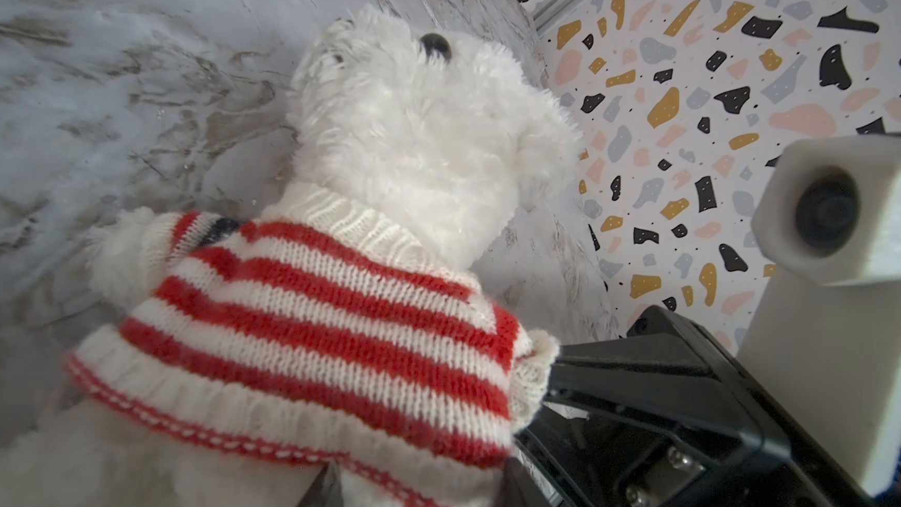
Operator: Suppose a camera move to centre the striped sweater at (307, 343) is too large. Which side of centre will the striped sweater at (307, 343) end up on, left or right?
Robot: right
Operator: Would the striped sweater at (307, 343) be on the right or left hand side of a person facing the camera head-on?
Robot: right
